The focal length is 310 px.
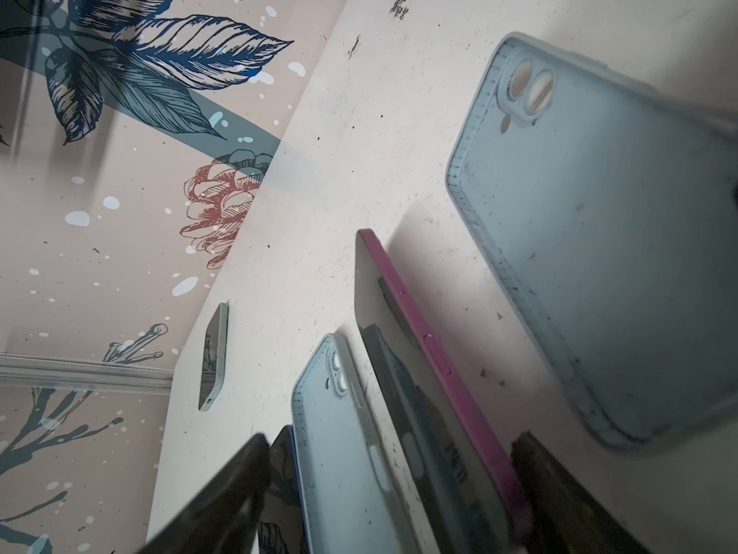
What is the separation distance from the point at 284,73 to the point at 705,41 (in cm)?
55.4

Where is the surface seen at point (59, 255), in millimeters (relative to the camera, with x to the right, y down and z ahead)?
(-559, -37, 603)

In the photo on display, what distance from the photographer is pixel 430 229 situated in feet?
0.629

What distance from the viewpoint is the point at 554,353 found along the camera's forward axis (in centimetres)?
10.9

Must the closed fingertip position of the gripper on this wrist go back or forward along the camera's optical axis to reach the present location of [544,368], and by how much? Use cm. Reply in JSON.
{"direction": "forward", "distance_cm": 2.3}

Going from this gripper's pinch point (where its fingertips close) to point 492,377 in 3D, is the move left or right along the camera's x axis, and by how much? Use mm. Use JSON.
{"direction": "right", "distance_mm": 49}

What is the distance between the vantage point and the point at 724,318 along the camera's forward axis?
6.5 centimetres

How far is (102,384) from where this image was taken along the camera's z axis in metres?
0.749

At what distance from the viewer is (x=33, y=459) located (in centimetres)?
61.7

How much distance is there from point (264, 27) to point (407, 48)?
0.330 m

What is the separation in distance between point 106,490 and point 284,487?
0.637 m

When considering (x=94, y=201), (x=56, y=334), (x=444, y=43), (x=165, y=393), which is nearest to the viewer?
(x=444, y=43)

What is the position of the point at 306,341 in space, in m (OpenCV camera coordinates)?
(-0.054, 0.054, 0.284)

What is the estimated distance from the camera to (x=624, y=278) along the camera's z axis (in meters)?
0.088

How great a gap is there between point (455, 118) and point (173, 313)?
29.43 inches

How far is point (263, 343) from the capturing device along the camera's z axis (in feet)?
1.209

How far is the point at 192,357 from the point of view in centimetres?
67.0

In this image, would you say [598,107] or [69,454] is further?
[69,454]

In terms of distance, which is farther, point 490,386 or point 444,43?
point 444,43

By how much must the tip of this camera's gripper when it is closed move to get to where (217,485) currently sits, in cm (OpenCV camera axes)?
(-4.0, -0.4, -2.0)

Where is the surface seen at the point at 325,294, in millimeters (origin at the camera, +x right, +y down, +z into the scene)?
(-37, 14, 279)

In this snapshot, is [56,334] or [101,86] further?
[56,334]

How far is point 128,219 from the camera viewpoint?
60.0 centimetres

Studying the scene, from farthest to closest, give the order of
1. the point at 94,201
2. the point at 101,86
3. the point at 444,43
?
the point at 94,201, the point at 101,86, the point at 444,43

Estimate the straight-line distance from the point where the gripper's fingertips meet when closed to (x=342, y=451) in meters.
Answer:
0.123

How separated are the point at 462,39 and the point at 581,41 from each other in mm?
99

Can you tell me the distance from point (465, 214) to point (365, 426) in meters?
0.125
